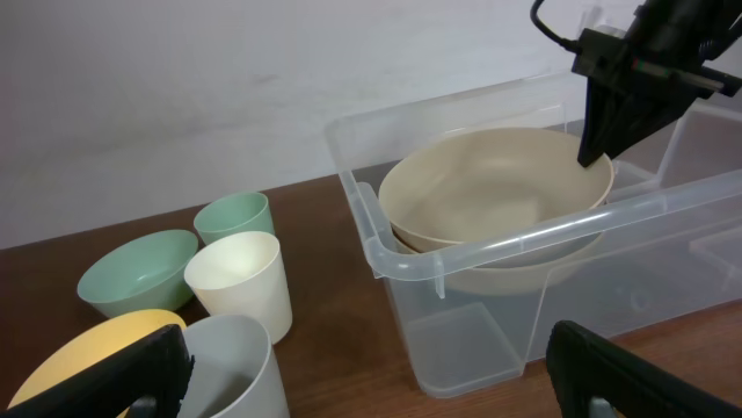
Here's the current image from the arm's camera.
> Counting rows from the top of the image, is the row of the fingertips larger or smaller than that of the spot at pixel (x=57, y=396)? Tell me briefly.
The row number is smaller for the fingertips.
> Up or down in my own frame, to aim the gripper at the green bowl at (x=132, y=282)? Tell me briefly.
Go down.
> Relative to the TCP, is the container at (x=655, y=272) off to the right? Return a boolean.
true
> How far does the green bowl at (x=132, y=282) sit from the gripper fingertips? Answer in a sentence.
The separation between the fingertips and the green bowl at (x=132, y=282) measures 17.3 in.
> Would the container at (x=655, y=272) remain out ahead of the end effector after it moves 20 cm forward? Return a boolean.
false
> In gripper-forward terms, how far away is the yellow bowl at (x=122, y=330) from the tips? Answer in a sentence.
Along where the gripper points, the separation between its tips and the yellow bowl at (x=122, y=330) is 6.6 in.
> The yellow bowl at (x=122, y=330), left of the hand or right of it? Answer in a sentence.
The side of the gripper that the yellow bowl at (x=122, y=330) is on is the left.
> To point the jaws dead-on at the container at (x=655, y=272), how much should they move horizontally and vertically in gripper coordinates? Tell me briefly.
It's 7.2 in to the right and 2.8 in down.
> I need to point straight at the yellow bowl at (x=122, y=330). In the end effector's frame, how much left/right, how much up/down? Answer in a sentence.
Move the gripper 8.3 in to the left and 6.2 in down.
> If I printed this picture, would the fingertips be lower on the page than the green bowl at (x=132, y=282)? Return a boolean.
True.
